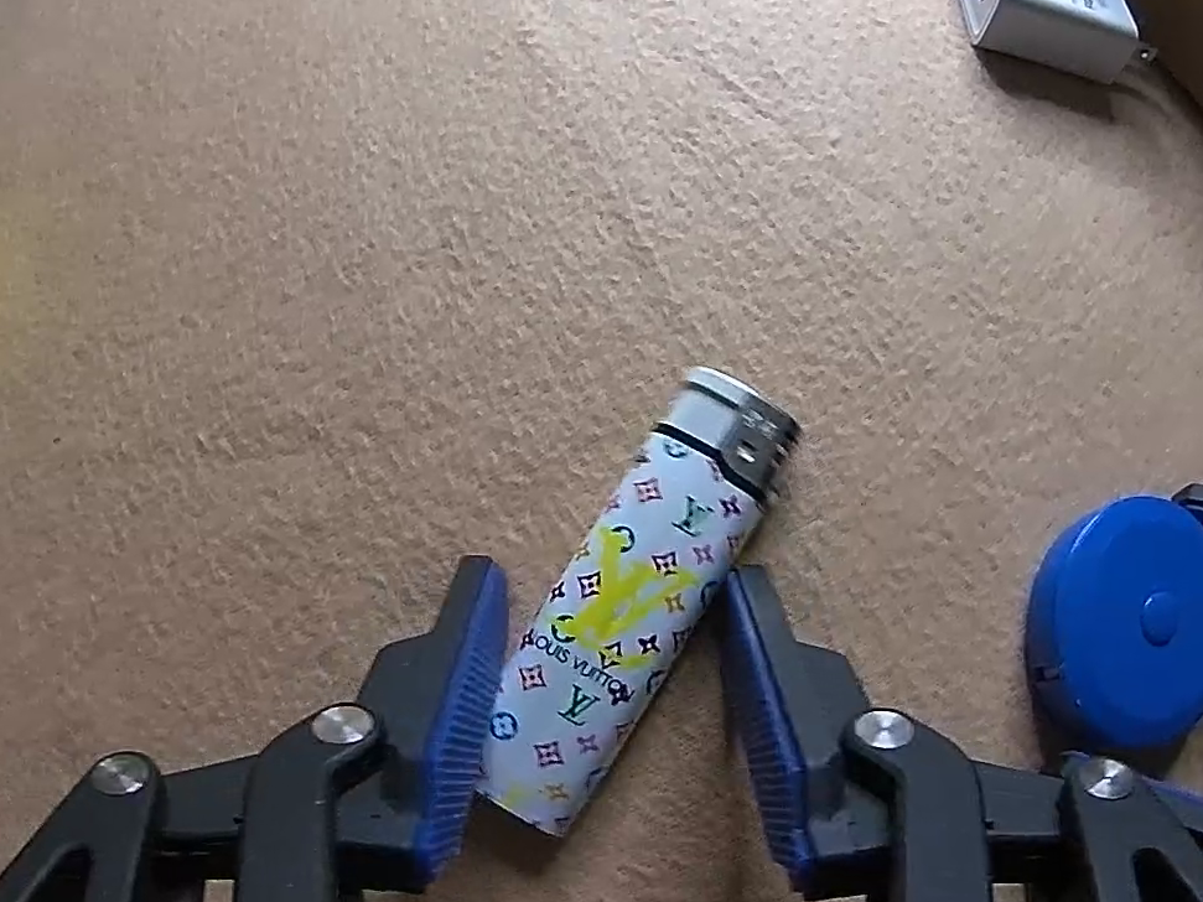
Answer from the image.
If the photo is revealed on screen with an upward wipe, which of the white charger or the white patterned lighter shows up first?
A: the white charger
B: the white patterned lighter
B: the white patterned lighter
To touch the white charger and then the white patterned lighter, should the gripper travel to the left or right?
A: right
B: left
B: left
Putting the white patterned lighter and the tape measure in a lunchbox without changing their sideways order in the image, on which side does the white patterned lighter end up: left or right?
A: right
B: left
B: left
Which of the white patterned lighter or the white charger leaves more empty space between itself and the top of the image?
A: the white patterned lighter
B: the white charger
A: the white patterned lighter
To drag the tape measure toward the middle of the image, which side of it do you hold, left or right?
A: left
B: right
A: left
Could the gripper sweep through the whole left half of the photo and hit the white charger?
A: yes
B: no
B: no
